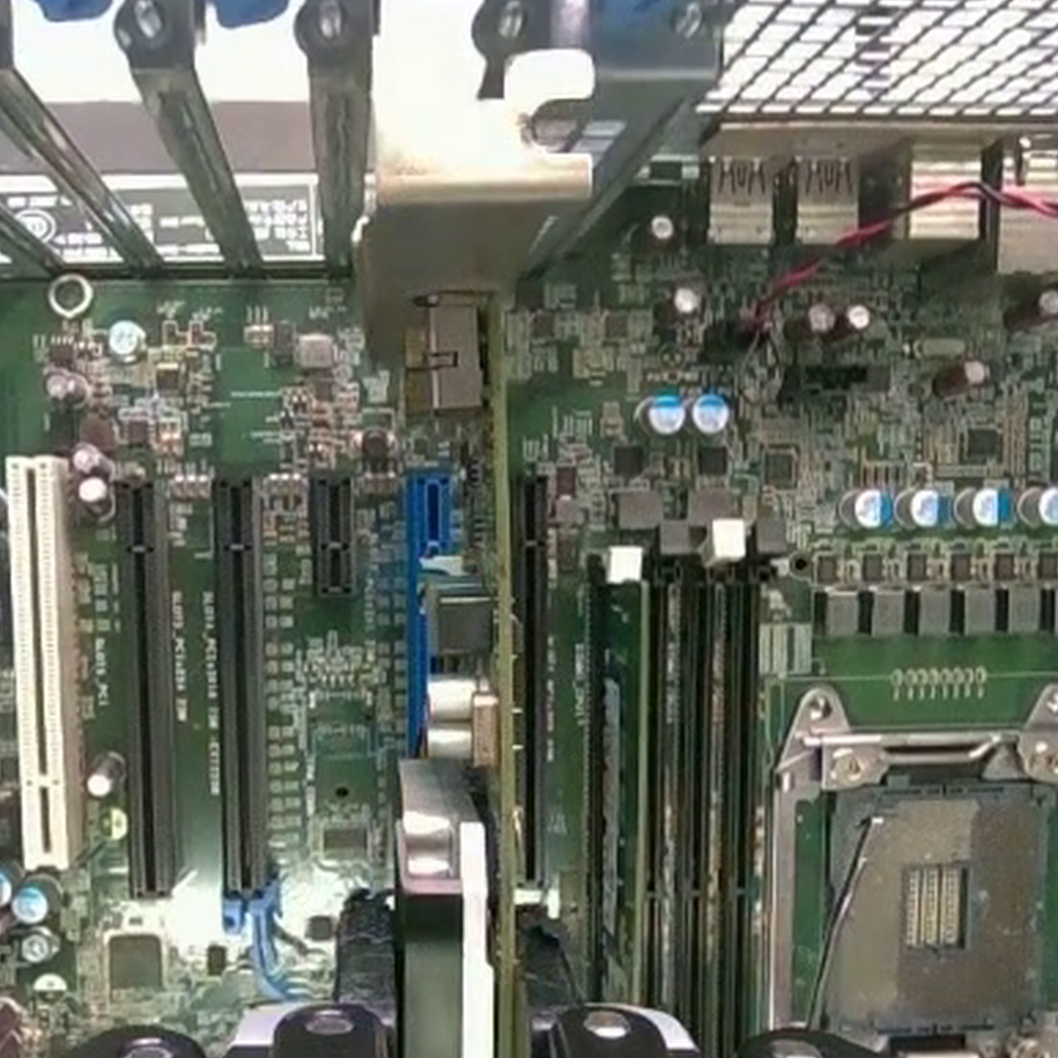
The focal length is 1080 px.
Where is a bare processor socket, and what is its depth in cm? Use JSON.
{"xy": [946, 894], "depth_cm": 24.7}
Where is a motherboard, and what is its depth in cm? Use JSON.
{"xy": [259, 371], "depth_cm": 23.2}
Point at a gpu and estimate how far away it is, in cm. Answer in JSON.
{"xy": [442, 925], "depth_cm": 13.2}
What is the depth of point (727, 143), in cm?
20.5
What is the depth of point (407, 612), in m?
0.236
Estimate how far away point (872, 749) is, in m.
0.240
